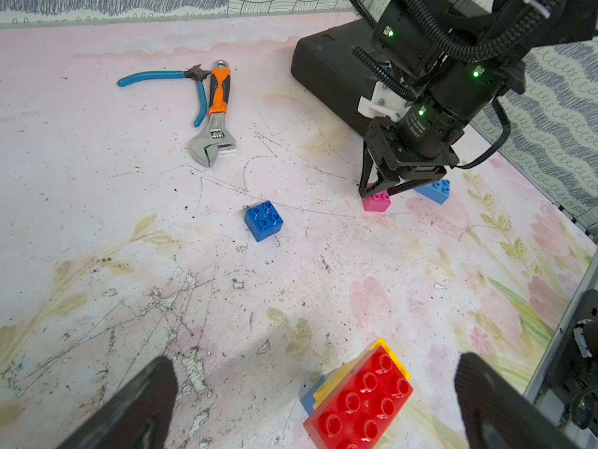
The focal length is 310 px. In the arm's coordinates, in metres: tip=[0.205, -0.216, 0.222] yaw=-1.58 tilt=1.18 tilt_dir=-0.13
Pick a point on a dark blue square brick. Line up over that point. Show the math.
Dark blue square brick: pixel (262, 218)
Going straight down, the gripper lands at: (241, 435)
Gap right in the picture ≈ -0.009 m, ignoring height (the point only appears right of the landing spot because of the viewpoint)
Gap up in the picture ≈ 0.180 m
Picture right, in the arm's axes = (cos(yaw), sin(yaw)) = (cos(-1.58), sin(-1.58)) = (-0.009, -1.000)
Picture up, in the arm's axes = (-sin(yaw), cos(yaw)) = (1.000, -0.009)
Move = gap right × picture right + gap up × picture up = -0.009 × (-0.009, -1.000) + 0.180 × (1.000, -0.009) = (0.180, 0.007) m
New position = tip + move = (0.205, -0.216) + (0.180, 0.007) = (0.385, -0.209) m
Distance to move = √(0.180² + 0.007²) = 0.180 m
Lined up to begin with (within 0.02 m)? 0.180 ≥ 0.02, so no
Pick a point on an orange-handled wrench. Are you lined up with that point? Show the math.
Orange-handled wrench: pixel (219, 87)
Going straight down, the gripper lands at: (241, 435)
Gap right in the picture ≈ -0.093 m
Gap up in the picture ≈ 0.379 m
Picture right, in the arm's axes = (cos(yaw), sin(yaw)) = (cos(-1.58), sin(-1.58)) = (-0.009, -1.000)
Picture up, in the arm's axes = (-sin(yaw), cos(yaw)) = (1.000, -0.009)
Move = gap right × picture right + gap up × picture up = -0.093 × (-0.009, -1.000) + 0.379 × (1.000, -0.009) = (0.380, 0.090) m
New position = tip + move = (0.205, -0.216) + (0.380, 0.090) = (0.585, -0.126) m
Distance to move = √(0.380² + 0.090²) = 0.391 m
Lined up (within 0.02 m)? 0.391 ≥ 0.02, so no
